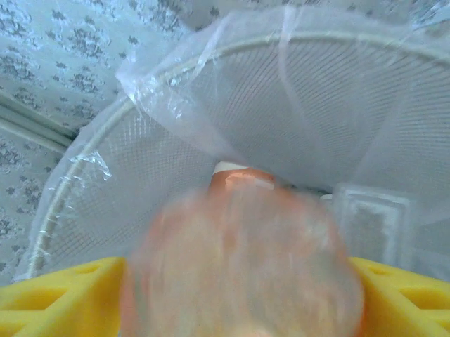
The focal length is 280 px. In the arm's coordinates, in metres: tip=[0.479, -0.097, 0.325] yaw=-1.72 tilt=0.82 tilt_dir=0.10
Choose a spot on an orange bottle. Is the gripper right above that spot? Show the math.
Orange bottle: pixel (242, 259)
Where the gripper would land: (232, 272)
Offset right in the image: about 0.009 m
Offset up in the image: about 0.003 m
Image right, in the arm's axes = (cos(yaw), sin(yaw)) = (cos(-1.72), sin(-1.72)) = (-0.149, -0.989)
Image up, in the arm's axes = (-sin(yaw), cos(yaw)) = (0.989, -0.149)
Move = offset right * image right + offset up * image up = 0.009 * (-0.149, -0.989) + 0.003 * (0.989, -0.149) = (0.002, -0.009) m
Target = tip + move = (0.479, -0.097) + (0.002, -0.009) = (0.481, -0.106) m
Length of the move = sqrt(0.002^2 + (-0.009)^2) = 0.009 m
Lined up (within 0.02 m)? 0.009 < 0.02, so yes
